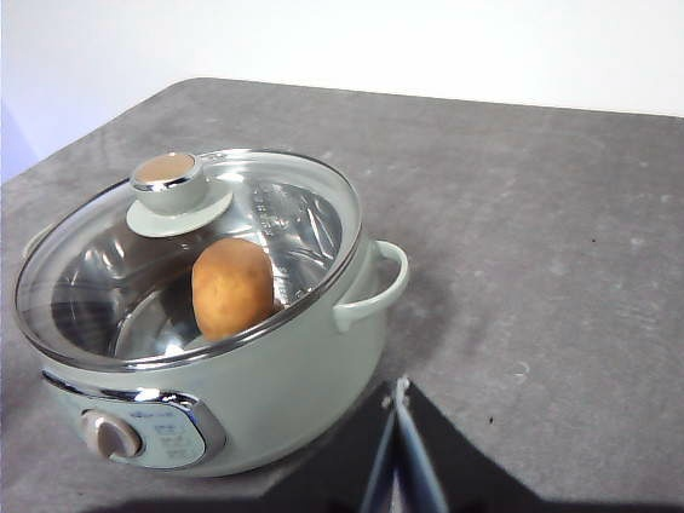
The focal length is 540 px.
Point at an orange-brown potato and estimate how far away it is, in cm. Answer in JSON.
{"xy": [231, 288], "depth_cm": 39.6}
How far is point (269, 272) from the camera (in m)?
0.428
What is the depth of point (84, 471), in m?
0.417
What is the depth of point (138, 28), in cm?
102.7
